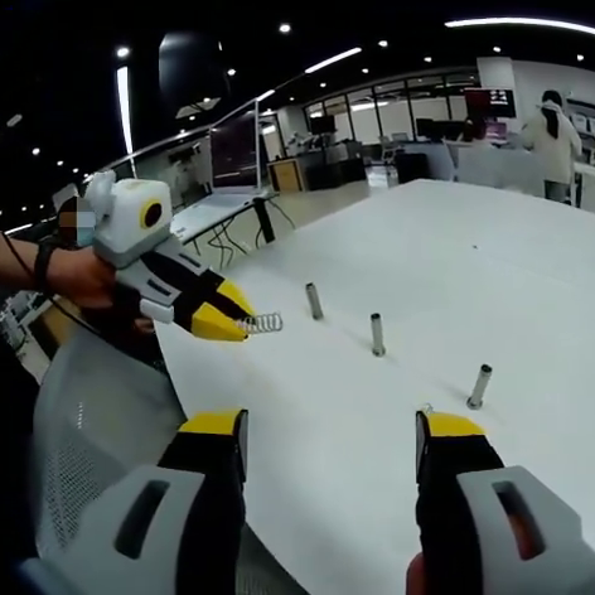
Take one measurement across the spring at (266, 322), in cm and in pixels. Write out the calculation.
Real size: about 3.8 cm
Opposite edges: (240, 326), (283, 321)
Size in pixels = sqrt((283 - 240)^2 + (326 - 321)^2) = 43 px
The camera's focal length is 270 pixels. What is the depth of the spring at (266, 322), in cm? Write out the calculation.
Depth = focal length * real size / size in pixels = 270 * 3.8 / 43 = 23.9 cm
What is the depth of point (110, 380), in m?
0.246
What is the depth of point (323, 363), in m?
0.326
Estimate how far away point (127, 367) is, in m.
0.295
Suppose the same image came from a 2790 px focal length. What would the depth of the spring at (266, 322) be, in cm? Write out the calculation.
Depth = focal length * real size / size in pixels = 2790 * 3.8 / 43 = 246.6 cm
